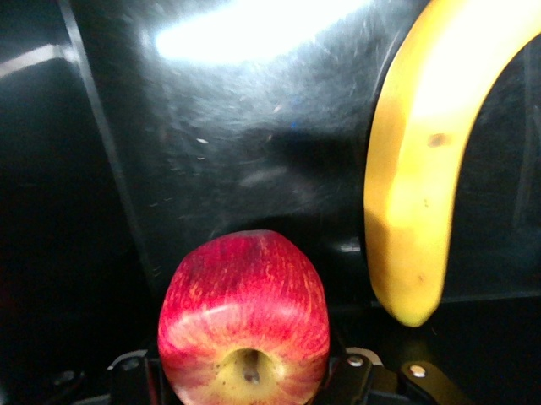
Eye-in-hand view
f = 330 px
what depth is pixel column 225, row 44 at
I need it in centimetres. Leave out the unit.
16.2
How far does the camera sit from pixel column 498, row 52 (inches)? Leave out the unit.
4.9
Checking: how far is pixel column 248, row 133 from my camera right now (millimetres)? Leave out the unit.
178
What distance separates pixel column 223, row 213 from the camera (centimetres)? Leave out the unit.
19.5
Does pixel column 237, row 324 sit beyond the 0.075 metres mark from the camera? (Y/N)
Y.
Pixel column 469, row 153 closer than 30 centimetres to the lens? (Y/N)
Y.
